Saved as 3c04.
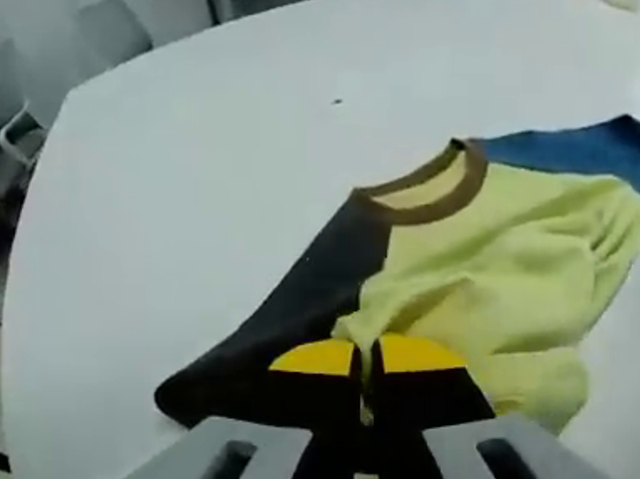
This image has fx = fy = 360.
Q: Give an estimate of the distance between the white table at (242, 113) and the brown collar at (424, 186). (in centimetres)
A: ~27.1 centimeters.
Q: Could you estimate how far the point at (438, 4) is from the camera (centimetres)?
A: ~69.3 centimeters.
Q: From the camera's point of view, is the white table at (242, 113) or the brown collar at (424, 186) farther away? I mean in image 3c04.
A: The white table.
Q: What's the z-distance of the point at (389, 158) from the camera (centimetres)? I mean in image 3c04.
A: ~33.7 centimeters.
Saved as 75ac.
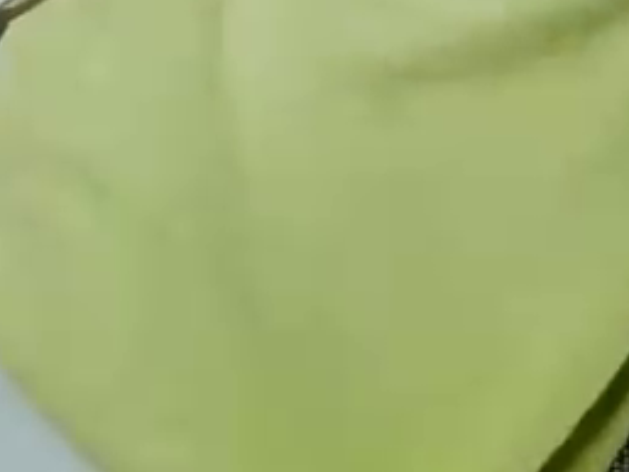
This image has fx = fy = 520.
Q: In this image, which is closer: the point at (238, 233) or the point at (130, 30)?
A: The point at (238, 233).
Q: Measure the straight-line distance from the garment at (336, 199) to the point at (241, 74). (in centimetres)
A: ~7.4 centimeters.
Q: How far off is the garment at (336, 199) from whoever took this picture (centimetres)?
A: ~15.9 centimeters.
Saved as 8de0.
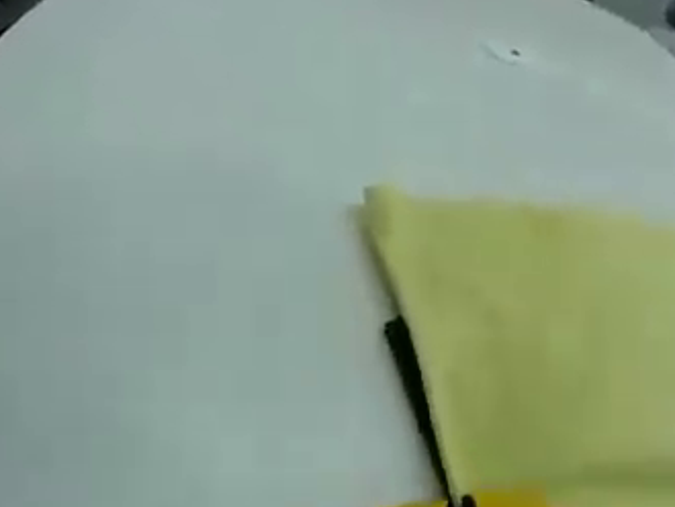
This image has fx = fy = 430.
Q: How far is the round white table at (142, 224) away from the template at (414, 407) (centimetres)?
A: ~12.8 centimeters.
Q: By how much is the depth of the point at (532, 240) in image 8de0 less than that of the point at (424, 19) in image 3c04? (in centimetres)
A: 43.2 centimeters.
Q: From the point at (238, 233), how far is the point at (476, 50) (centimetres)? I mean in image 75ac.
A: ~11.0 centimeters.
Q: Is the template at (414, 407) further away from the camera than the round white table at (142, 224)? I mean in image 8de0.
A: No.
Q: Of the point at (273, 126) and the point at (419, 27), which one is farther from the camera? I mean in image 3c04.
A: The point at (419, 27).
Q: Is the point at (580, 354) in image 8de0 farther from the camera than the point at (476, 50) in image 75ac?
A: No.
